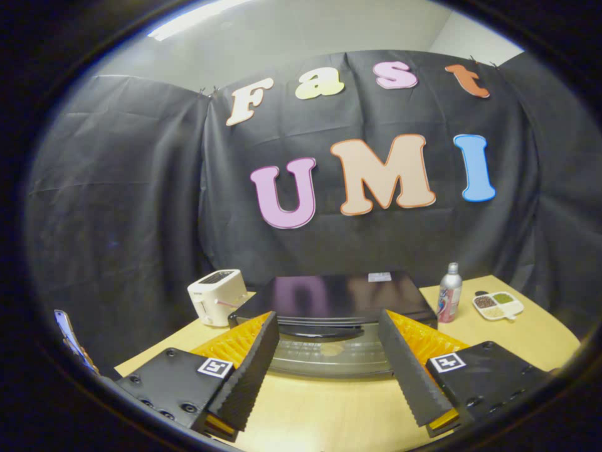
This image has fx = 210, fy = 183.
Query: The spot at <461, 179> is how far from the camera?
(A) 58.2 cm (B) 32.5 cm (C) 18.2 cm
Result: A
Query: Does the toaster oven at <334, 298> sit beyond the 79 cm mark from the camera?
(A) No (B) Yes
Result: A
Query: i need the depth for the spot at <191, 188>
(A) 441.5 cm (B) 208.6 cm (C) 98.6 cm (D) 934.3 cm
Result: C
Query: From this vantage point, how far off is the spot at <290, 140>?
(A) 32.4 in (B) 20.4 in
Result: A
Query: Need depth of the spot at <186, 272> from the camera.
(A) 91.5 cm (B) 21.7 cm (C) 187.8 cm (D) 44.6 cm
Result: A
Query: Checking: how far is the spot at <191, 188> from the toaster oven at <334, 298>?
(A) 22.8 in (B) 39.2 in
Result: B
